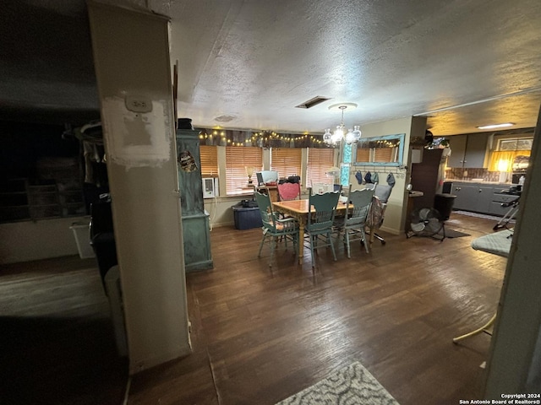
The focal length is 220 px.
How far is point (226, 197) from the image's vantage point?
4930 millimetres

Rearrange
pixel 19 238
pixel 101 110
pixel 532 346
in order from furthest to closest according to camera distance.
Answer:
1. pixel 19 238
2. pixel 101 110
3. pixel 532 346

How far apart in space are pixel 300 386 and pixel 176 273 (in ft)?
3.44

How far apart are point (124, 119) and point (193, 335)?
164 cm

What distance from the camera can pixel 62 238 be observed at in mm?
3297

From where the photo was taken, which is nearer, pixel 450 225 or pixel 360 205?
pixel 360 205

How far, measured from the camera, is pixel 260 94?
100 inches

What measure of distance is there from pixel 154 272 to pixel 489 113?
520 centimetres

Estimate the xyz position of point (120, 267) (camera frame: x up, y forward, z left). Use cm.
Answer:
(-39, 129, 88)

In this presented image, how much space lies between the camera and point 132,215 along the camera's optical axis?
127 cm

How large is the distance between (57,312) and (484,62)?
436 centimetres

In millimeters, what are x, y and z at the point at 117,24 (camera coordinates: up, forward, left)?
(902, 1113, 778)

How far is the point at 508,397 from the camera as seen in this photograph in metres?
0.62

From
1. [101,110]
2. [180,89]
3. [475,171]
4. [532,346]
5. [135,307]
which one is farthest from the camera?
[475,171]

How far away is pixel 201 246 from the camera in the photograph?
2.82 meters

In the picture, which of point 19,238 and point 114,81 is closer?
point 114,81

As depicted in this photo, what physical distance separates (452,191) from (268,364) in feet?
23.4

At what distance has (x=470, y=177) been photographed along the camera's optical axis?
635 centimetres

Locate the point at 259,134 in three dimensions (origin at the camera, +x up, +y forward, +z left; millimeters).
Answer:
(1506, 4859, 253)

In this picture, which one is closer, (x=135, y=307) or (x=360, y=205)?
(x=135, y=307)

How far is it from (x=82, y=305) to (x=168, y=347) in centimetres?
135

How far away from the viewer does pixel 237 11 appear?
1.17 meters

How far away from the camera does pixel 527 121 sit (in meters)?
4.32
